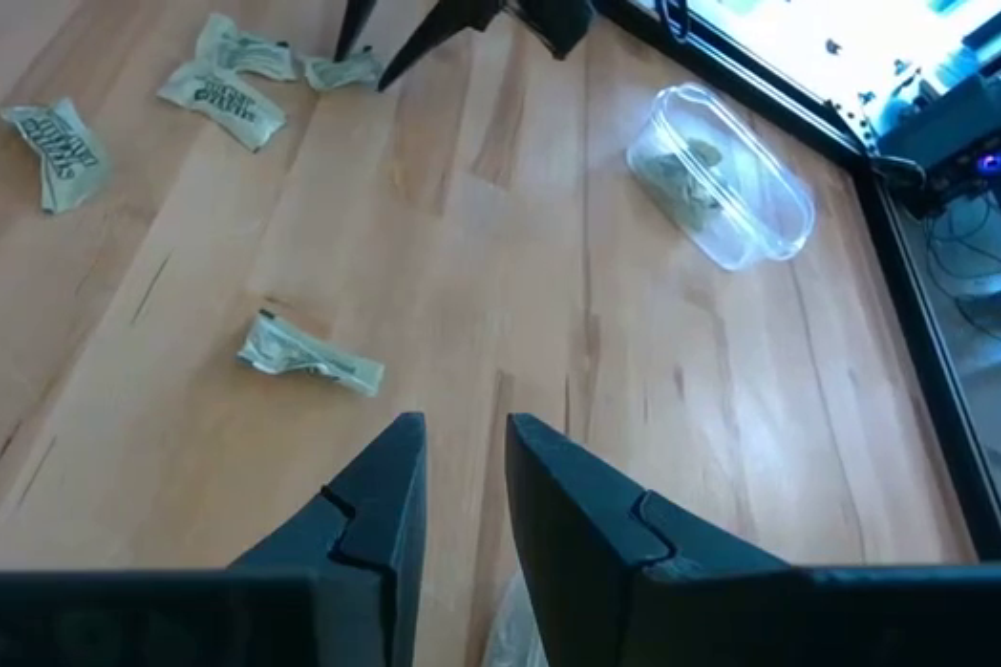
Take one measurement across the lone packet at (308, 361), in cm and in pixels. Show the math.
Actual size ≈ 6.1 cm
Opposite edges: (246, 333), (376, 393)
Size in pixels = √((376 - 246)² + (393 - 333)²) = 143 px
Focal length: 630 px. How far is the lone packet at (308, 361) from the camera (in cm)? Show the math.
Distance = focal length · actual size / size in pixels = 630 · 6.1 / 143 = 26.9 cm
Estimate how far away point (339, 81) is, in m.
0.363
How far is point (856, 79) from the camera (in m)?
3.483
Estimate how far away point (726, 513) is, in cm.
34.8
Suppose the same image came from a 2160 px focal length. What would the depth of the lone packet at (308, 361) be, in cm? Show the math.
Distance = focal length · actual size / size in pixels = 2160 · 6.1 / 143 = 92.1 cm
